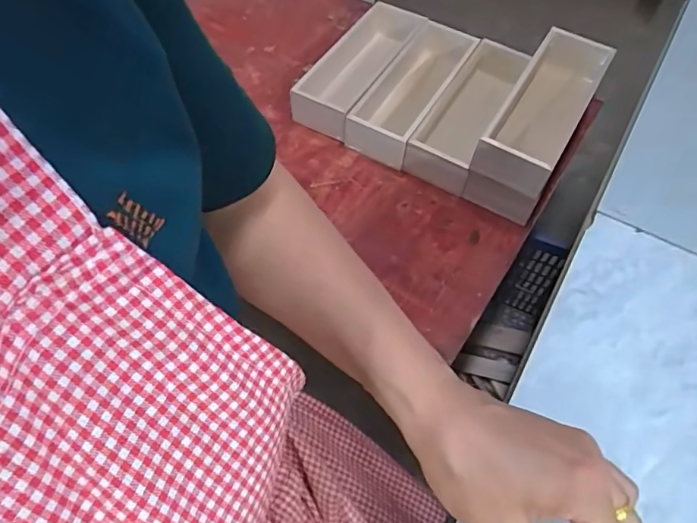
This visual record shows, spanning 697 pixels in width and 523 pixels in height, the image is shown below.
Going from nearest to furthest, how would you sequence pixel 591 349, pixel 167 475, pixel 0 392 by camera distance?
pixel 0 392
pixel 167 475
pixel 591 349

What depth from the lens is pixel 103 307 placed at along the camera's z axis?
0.424ft

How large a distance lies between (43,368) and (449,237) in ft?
2.104

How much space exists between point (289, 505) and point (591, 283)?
29.2 centimetres

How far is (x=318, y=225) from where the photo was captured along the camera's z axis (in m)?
0.312

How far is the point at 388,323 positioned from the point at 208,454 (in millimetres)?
152

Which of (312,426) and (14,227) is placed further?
(312,426)

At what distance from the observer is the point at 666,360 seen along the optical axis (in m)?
0.378

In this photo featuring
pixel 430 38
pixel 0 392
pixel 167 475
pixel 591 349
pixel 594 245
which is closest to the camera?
pixel 0 392

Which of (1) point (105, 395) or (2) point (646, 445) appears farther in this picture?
(2) point (646, 445)

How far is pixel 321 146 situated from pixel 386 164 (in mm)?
108

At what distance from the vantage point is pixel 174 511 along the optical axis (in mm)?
137

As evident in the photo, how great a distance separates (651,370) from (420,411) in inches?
8.85

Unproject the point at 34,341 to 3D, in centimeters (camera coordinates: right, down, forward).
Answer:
(-7.5, 1.9, 11.9)

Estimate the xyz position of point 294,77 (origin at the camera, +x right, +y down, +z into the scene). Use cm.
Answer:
(-9.7, -33.2, 90.1)

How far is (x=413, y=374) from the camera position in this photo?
26.4 centimetres

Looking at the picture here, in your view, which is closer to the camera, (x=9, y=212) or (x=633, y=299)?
(x=9, y=212)

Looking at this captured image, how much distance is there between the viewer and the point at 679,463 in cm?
34.2

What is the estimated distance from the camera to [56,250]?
0.398 ft

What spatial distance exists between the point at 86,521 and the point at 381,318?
0.182 metres

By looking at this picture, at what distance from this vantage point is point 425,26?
2.893 feet

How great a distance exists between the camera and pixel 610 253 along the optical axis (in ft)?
1.407

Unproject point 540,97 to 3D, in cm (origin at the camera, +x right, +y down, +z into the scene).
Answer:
(29.9, -25.5, 78.3)
